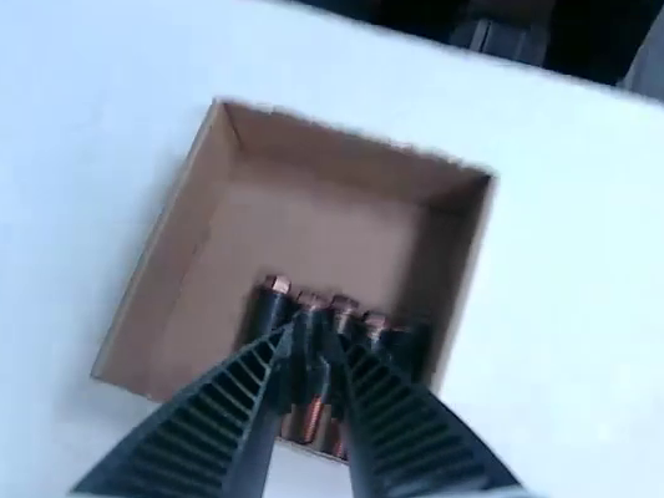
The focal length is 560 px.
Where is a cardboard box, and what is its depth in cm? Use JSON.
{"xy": [376, 220], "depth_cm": 32.0}
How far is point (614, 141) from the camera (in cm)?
33.0
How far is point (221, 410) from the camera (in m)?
0.10
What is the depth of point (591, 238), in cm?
31.2
